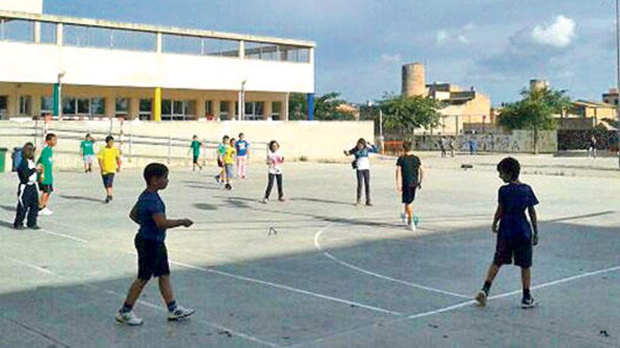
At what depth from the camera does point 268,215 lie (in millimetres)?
16250

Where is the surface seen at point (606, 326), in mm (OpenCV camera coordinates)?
(2579, 1331, 6914)

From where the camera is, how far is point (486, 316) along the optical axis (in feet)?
23.9

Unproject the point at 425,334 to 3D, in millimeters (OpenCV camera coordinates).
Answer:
(960, 1339, 6621)

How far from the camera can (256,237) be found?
12734 mm

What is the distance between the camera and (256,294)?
8.16 m

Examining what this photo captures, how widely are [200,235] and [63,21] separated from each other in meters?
32.9

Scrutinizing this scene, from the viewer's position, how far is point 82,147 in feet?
100

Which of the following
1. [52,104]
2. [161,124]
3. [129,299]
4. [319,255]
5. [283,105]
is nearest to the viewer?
[129,299]

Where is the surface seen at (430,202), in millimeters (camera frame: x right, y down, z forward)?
(2940, 707, 19438)

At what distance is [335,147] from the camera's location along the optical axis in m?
49.0

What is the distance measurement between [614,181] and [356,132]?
2343cm

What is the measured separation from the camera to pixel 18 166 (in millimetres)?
13258

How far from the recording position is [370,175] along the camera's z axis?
30.9 meters

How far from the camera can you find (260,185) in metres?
24.9

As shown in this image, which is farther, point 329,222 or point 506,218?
point 329,222

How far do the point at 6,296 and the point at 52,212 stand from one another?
831 centimetres

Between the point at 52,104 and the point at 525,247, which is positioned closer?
the point at 525,247

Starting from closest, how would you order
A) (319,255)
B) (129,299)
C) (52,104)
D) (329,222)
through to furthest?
(129,299) → (319,255) → (329,222) → (52,104)

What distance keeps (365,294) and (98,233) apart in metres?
6.31

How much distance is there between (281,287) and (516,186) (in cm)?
270

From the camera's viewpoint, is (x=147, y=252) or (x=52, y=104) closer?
(x=147, y=252)

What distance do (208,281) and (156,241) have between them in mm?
2118
